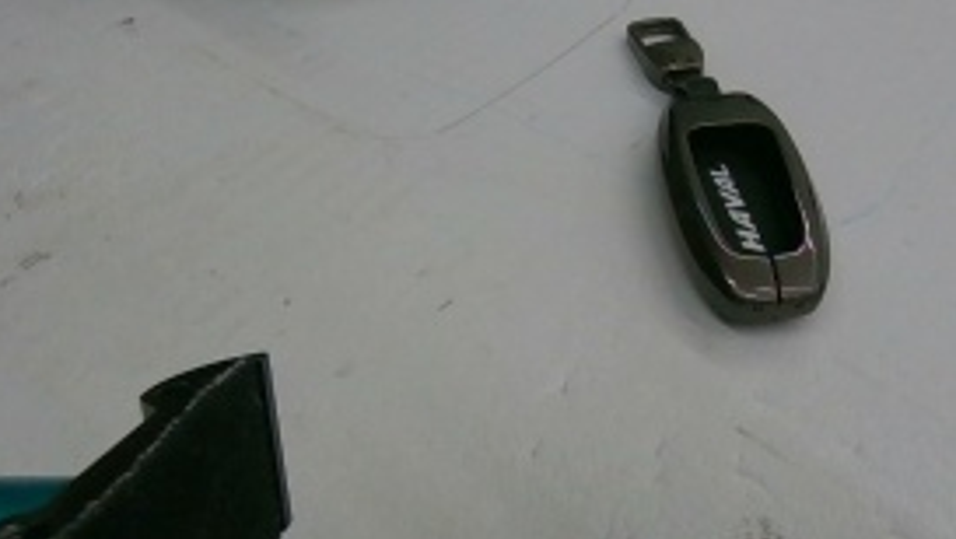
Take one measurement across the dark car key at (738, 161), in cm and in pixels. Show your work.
Real span ≈ 3.7 cm
Opposite edges: (670, 185), (792, 144)
Span in the image = sqrt((792 - 670)^2 + (185 - 144)^2) = 129 px
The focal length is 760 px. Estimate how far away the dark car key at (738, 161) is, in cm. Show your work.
Depth = focal length * real span / span in the image = 760 * 3.7 / 129 = 21.8 cm
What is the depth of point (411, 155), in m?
0.247
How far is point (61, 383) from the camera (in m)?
0.193
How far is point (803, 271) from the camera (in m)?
0.187
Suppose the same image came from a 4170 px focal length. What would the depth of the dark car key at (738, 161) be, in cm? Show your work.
Depth = focal length * real span / span in the image = 4170 * 3.7 / 129 = 119.6 cm
